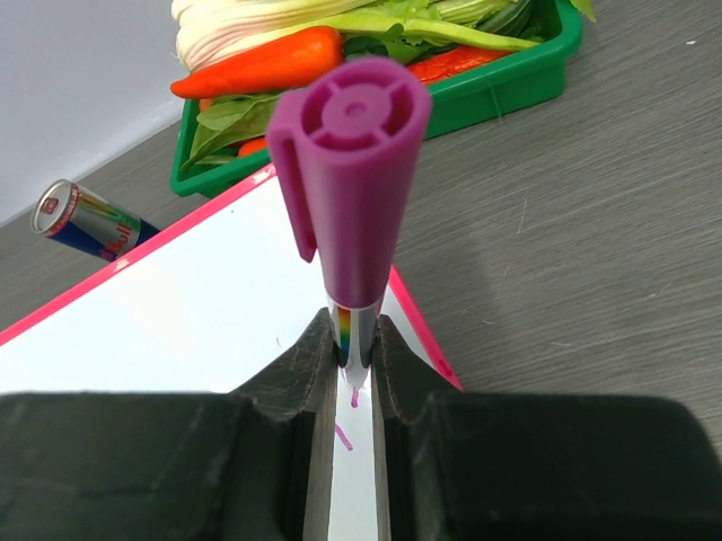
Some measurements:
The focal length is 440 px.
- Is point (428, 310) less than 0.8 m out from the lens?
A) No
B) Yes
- B
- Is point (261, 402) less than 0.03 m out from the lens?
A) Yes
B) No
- B
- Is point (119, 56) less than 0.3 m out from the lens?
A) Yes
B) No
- B
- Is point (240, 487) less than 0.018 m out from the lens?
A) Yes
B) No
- B
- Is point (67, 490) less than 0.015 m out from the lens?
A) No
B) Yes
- A
